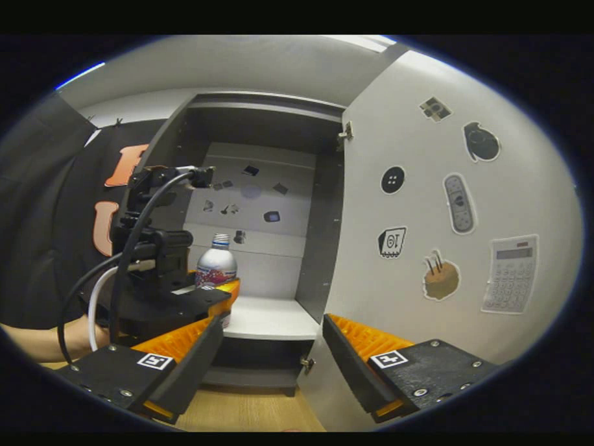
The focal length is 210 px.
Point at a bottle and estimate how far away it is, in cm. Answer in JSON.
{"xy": [216, 270], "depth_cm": 34.7}
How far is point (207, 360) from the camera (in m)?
0.104
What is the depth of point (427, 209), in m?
0.146
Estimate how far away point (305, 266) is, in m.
0.599
